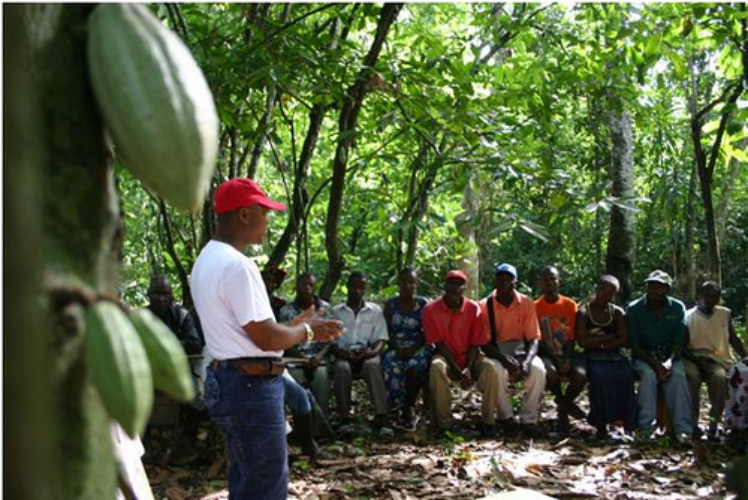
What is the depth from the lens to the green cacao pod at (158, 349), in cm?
61.3
